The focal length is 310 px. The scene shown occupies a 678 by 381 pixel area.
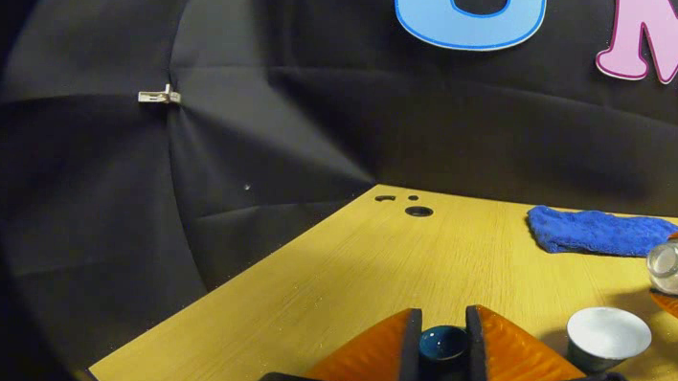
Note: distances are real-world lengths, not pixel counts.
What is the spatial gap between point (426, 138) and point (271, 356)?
526 millimetres

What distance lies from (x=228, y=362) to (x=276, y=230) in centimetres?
55.6

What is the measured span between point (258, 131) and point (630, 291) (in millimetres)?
770

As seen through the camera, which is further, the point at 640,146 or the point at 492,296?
the point at 640,146

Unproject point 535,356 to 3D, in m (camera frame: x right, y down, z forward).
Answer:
(0.063, 0.071, 0.078)

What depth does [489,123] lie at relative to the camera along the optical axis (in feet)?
1.706

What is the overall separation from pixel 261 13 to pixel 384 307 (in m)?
0.712

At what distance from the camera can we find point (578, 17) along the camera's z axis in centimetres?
33.6

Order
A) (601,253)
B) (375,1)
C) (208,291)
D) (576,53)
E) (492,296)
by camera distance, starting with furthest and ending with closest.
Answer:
(208,291) > (375,1) > (576,53) > (601,253) > (492,296)

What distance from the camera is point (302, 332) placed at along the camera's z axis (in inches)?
10.33

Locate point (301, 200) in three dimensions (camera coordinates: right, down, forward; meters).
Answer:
(-0.096, 0.029, 0.765)

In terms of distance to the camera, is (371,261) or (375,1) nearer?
(371,261)

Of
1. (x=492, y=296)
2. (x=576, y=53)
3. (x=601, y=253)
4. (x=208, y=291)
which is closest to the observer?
(x=492, y=296)

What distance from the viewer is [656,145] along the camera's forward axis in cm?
35.3

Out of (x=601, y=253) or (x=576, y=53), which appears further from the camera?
(x=576, y=53)

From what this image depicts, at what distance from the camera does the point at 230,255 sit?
724 millimetres

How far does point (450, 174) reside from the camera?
615 millimetres

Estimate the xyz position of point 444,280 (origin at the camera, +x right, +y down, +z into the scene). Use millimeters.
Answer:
(123, 127, 345)

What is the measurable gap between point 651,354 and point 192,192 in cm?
82.7

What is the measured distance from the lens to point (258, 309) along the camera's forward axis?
0.295 metres

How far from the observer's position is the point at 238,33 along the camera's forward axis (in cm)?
60.6

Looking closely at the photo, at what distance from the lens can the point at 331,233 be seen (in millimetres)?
495

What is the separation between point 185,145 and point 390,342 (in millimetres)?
664
